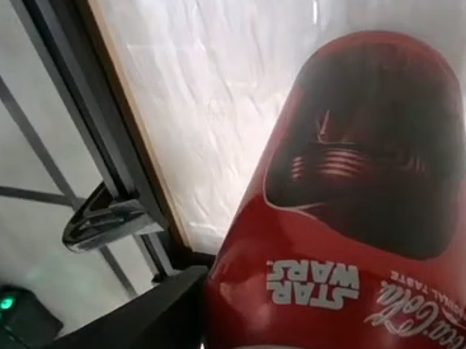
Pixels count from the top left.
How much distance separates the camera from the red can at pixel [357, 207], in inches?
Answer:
3 inches
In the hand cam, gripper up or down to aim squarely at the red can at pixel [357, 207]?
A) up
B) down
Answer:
A)
